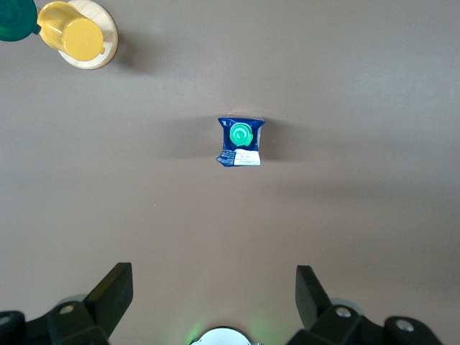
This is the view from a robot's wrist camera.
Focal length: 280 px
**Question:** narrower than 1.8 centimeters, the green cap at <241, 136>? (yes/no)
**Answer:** No

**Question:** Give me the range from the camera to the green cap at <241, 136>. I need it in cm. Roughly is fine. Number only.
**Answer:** 40

